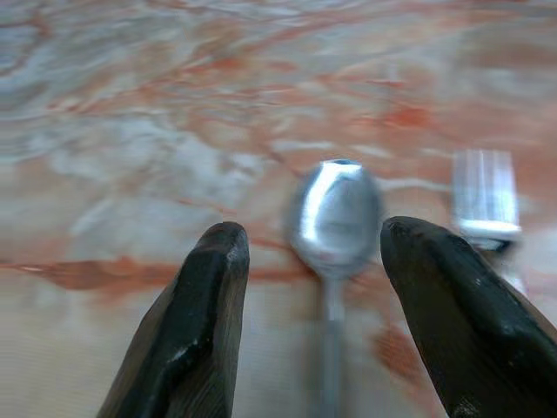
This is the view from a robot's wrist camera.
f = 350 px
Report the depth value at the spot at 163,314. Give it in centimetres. 6.2 centimetres
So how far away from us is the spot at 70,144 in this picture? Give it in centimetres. 25.7 centimetres
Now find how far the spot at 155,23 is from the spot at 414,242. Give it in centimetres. 47.9 centimetres
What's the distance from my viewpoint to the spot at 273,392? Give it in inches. 4.7 inches
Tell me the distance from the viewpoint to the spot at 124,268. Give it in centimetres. 16.7 centimetres
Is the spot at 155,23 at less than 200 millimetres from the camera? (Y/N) N
